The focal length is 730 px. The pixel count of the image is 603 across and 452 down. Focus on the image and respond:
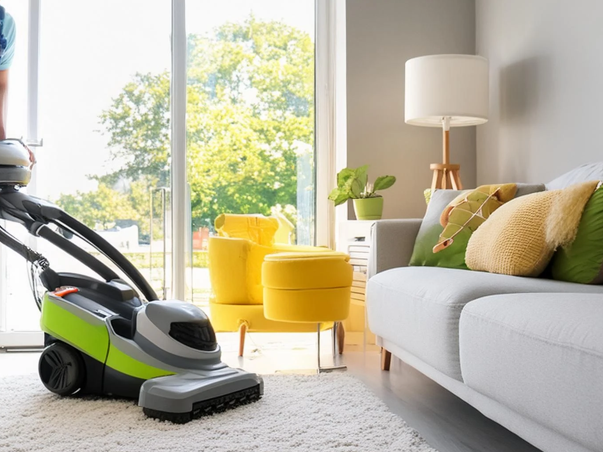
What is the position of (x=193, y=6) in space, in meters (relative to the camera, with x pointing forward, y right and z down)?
(4.33, -0.63, -1.29)

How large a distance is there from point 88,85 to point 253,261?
65.2 inches

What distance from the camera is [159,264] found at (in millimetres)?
4195

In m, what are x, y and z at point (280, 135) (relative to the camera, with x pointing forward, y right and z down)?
(4.37, -0.12, -0.54)

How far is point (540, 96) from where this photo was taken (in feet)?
11.1

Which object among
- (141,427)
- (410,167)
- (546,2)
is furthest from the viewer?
(410,167)

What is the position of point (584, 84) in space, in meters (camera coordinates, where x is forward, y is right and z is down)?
(3.00, 1.14, -0.57)

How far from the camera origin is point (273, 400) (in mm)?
2360

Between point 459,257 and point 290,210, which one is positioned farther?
point 290,210

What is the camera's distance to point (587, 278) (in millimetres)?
2048

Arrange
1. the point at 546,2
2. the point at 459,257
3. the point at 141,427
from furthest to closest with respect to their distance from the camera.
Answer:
the point at 546,2 > the point at 459,257 > the point at 141,427

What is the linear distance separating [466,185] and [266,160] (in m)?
1.17

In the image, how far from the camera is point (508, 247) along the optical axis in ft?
7.22

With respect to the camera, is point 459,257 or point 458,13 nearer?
point 459,257

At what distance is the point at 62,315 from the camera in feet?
7.57

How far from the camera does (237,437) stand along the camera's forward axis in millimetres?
1914

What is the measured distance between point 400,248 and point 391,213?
1.17 metres

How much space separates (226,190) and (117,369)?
216 cm

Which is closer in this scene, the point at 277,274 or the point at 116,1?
the point at 277,274

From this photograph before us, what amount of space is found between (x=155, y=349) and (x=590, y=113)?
1.95m

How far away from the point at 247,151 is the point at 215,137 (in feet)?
0.67

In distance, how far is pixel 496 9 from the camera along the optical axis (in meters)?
3.88

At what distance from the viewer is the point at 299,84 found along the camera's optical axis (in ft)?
14.4
